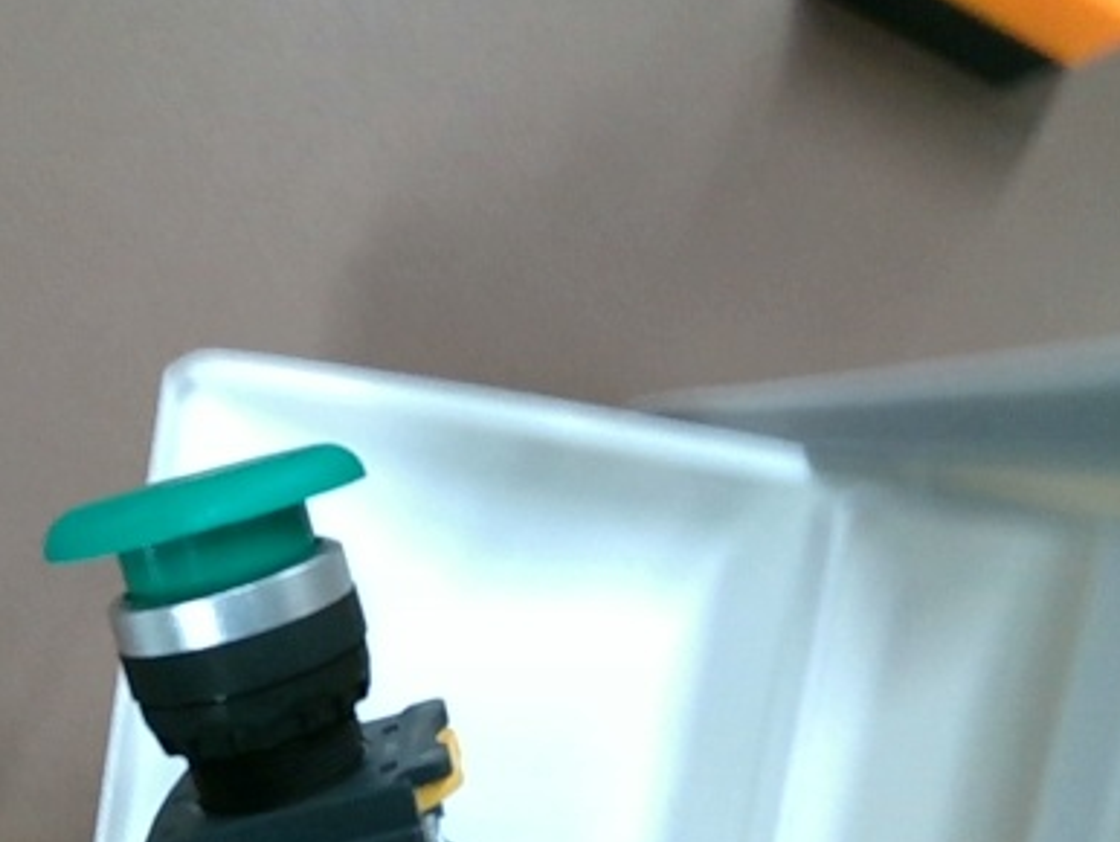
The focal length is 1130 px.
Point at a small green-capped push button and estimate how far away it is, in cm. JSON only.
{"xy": [190, 535], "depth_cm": 12.3}
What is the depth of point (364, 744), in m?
0.134
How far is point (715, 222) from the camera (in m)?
0.337
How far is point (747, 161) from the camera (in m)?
0.335
